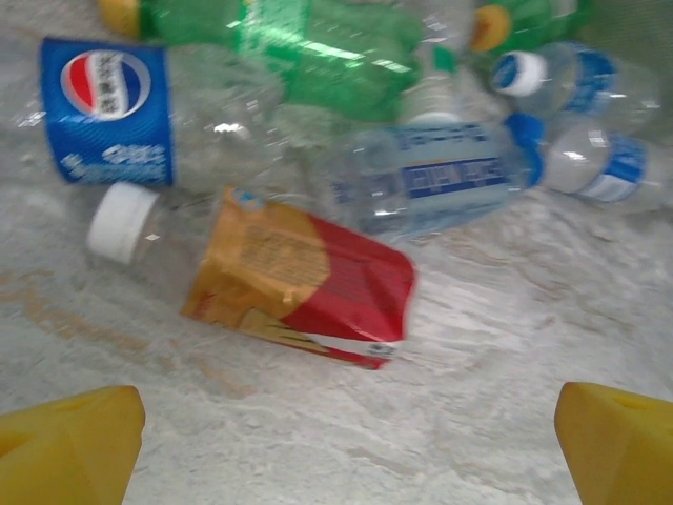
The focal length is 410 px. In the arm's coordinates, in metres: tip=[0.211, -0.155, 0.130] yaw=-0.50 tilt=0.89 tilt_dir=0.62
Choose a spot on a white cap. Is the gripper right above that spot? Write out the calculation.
White cap: pixel (118, 223)
Spot straight below the gripper: (227, 400)
Error right in the picture ~ -0.056 m
Error up in the picture ~ 0.062 m
Picture right, in the arm's axes = (cos(yaw), sin(yaw)) = (cos(-0.50), sin(-0.50)) = (0.878, -0.479)
Picture up, in the arm's axes = (-sin(yaw), cos(yaw)) = (0.479, 0.878)
Move = error right * picture right + error up * picture up = -0.056 * (0.878, -0.479) + 0.062 * (0.479, 0.878) = (-0.019, 0.081) m
Target = tip + move = (0.211, -0.155) + (-0.019, 0.081) = (0.192, -0.074) m
Length of the move = sqrt((-0.019)**2 + 0.081**2) = 0.083 m
Lined up (within 0.02 m)? 0.083 >= 0.02, so no
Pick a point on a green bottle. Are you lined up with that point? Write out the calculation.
Green bottle: pixel (342, 55)
Spot straight below the gripper: (227, 400)
Error right in the picture ~ 0.031 m
Error up in the picture ~ 0.169 m
Picture right, in the arm's axes = (cos(yaw), sin(yaw)) = (cos(-0.50), sin(-0.50)) = (0.878, -0.479)
Picture up, in the arm's axes = (-sin(yaw), cos(yaw)) = (0.479, 0.878)
Move = error right * picture right + error up * picture up = 0.031 * (0.878, -0.479) + 0.169 * (0.479, 0.878) = (0.108, 0.134) m
Target = tip + move = (0.211, -0.155) + (0.108, 0.134) = (0.319, -0.021) m
Length of the move = sqrt(0.108**2 + 0.134**2) = 0.172 m
Lined up (within 0.02 m)? 0.172 >= 0.02, so no
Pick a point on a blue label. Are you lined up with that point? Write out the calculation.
Blue label: pixel (103, 89)
Spot straight below the gripper: (227, 400)
Error right in the picture ~ -0.067 m
Error up in the picture ~ 0.105 m
Picture right, in the arm's axes = (cos(yaw), sin(yaw)) = (cos(-0.50), sin(-0.50)) = (0.878, -0.479)
Picture up, in the arm's axes = (-sin(yaw), cos(yaw)) = (0.479, 0.878)
Move = error right * picture right + error up * picture up = -0.067 * (0.878, -0.479) + 0.105 * (0.479, 0.878) = (-0.009, 0.124) m
Target = tip + move = (0.211, -0.155) + (-0.009, 0.124) = (0.202, -0.031) m
Length of the move = sqrt((-0.009)**2 + 0.124**2) = 0.124 m
Lined up (within 0.02 m)? 0.124 >= 0.02, so no
